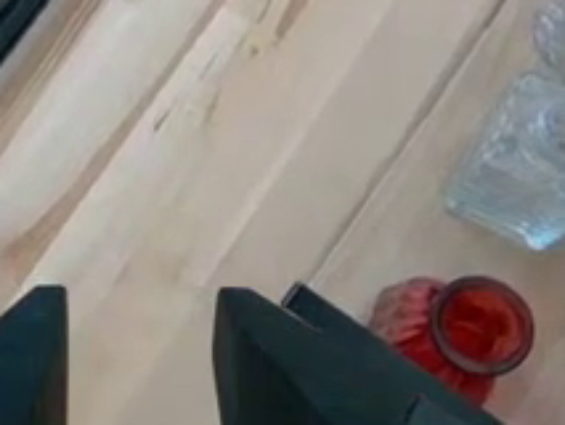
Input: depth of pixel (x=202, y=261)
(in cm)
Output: The depth is 49.9 cm.
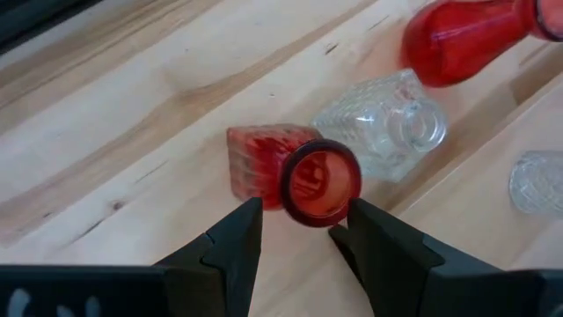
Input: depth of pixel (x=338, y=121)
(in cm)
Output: The depth is 18.5 cm.
